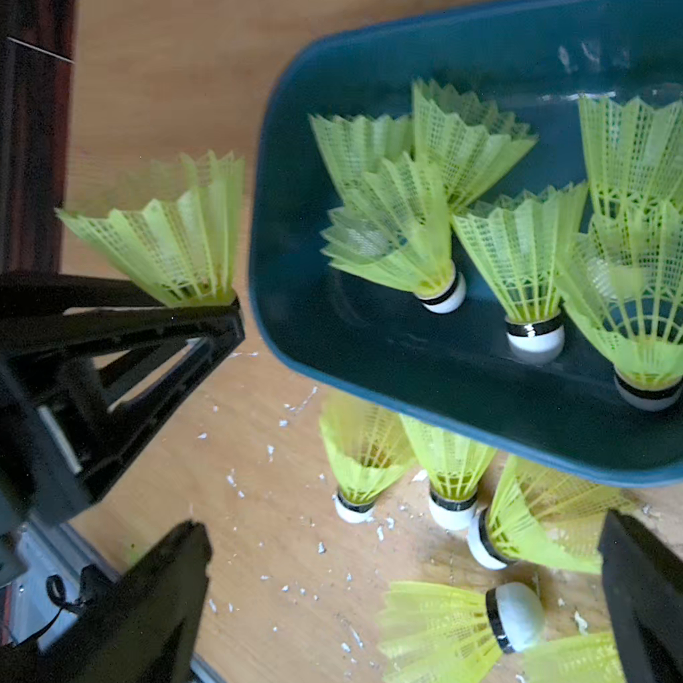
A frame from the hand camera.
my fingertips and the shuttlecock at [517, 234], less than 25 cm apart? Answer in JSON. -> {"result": true}
